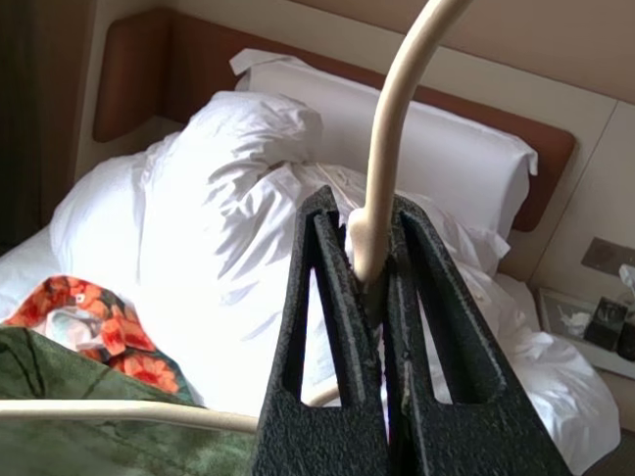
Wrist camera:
<question>Give me the direct distance from pixel (175,204) to pixel (375,37). (Unit: feet) A rough figure will do.</question>
<answer>About 2 ft.</answer>
<question>Camera-wise, pixel (375,37) or pixel (130,288), which is closer?</question>
<answer>That's pixel (130,288).</answer>
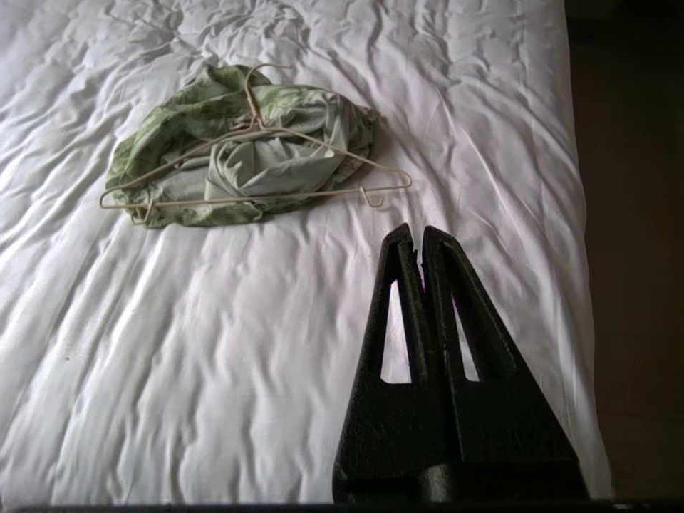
<question>Give me the direct distance from pixel (306,65) to pixel (657,19). (Unit: feet) A rough figure will do.</question>
<answer>About 5 ft.</answer>
<question>Camera-wise, pixel (218,276) or pixel (638,258), which is closer?</question>
<answer>That's pixel (218,276).</answer>
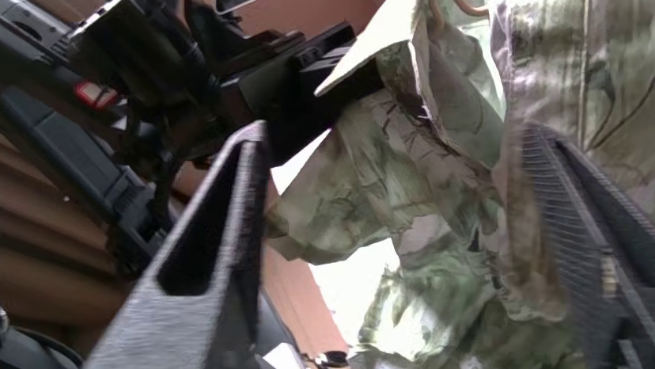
<question>Camera-wise, pixel (395,122) or pixel (219,72), which is closer?</question>
<answer>That's pixel (395,122).</answer>
